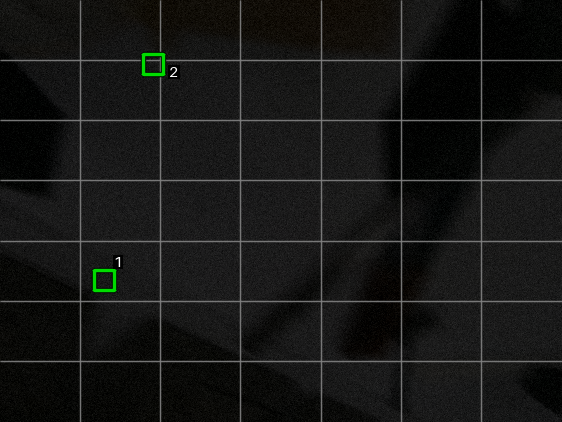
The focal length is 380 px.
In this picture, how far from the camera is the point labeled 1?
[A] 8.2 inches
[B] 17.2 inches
A
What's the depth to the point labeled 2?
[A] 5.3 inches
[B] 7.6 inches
A
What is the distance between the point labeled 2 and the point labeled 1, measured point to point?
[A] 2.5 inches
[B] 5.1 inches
B
